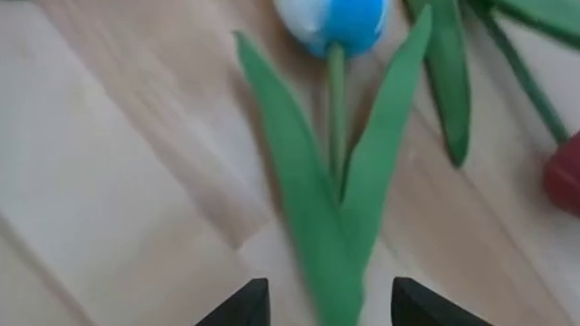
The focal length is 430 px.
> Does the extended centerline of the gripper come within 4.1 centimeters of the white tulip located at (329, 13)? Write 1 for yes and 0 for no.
0
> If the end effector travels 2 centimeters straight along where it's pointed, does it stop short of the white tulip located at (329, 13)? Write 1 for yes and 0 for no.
1
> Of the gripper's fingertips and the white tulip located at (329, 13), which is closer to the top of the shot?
the white tulip located at (329, 13)
